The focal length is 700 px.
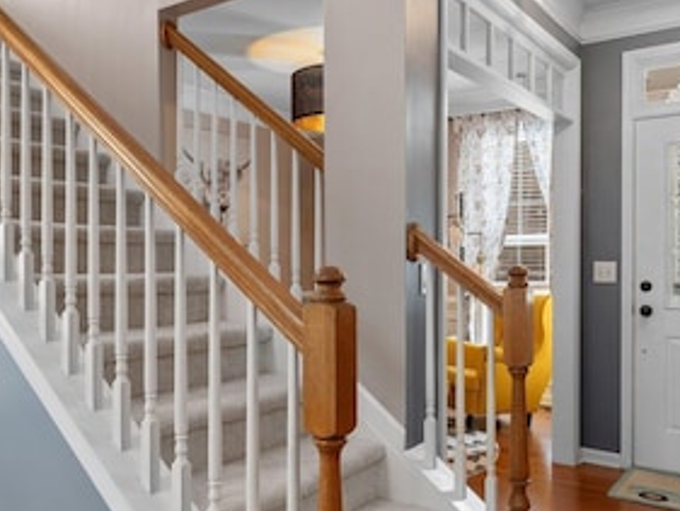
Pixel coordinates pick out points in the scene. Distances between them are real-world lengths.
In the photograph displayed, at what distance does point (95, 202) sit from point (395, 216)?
106 cm

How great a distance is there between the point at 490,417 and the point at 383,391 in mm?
377

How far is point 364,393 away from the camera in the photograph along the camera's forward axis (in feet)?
8.35

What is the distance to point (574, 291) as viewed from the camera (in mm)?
4268

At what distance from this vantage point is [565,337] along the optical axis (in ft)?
14.0

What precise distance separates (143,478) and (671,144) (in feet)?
11.6

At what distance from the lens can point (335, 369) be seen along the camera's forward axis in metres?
1.35

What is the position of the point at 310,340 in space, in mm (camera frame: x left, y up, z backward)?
(61, -168, -1381)

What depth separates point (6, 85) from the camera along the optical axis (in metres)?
2.13

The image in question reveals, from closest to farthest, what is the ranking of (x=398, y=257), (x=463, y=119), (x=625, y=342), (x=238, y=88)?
(x=398, y=257), (x=238, y=88), (x=625, y=342), (x=463, y=119)

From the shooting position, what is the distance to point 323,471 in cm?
141

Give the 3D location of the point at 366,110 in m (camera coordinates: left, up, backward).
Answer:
(-0.09, 0.52, -2.53)

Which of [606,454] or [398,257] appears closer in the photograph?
[398,257]

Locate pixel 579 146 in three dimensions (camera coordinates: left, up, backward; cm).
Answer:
(-141, 64, -428)

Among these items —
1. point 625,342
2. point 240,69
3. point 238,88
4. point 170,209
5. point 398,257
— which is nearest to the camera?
point 170,209

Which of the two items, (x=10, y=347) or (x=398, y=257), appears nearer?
(x=10, y=347)

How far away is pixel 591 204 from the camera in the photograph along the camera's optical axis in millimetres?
4279

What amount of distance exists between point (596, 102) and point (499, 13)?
4.19ft

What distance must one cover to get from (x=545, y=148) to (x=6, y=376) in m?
5.33

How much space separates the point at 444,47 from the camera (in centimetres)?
268

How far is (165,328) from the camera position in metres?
2.59

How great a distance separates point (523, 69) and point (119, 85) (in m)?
2.04

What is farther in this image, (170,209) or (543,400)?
(543,400)
